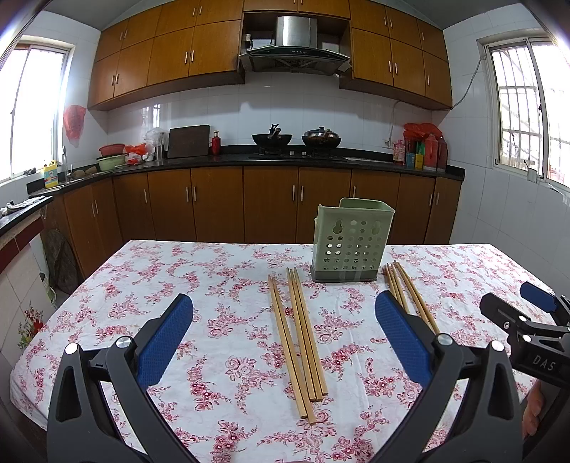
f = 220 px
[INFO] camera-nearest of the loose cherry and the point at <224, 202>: not in view
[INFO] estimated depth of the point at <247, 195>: 4.9 feet
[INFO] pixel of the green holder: <351, 245>
